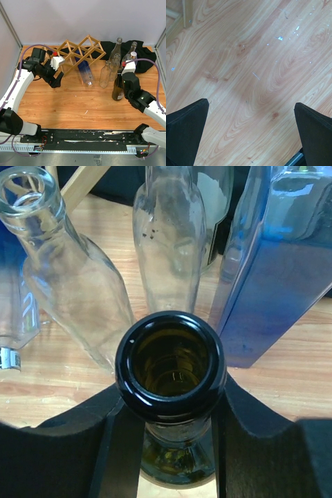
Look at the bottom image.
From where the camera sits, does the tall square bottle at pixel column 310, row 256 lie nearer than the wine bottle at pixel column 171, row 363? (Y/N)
N.

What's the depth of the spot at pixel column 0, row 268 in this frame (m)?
Looks like 0.316 m.

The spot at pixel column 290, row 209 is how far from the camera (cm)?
It's 12.6 cm away.

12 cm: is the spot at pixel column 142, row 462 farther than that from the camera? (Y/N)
Y.

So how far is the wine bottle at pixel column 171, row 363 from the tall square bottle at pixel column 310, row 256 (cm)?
Straight line: 9.2 cm.

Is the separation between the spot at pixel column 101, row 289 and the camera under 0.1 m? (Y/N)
N.

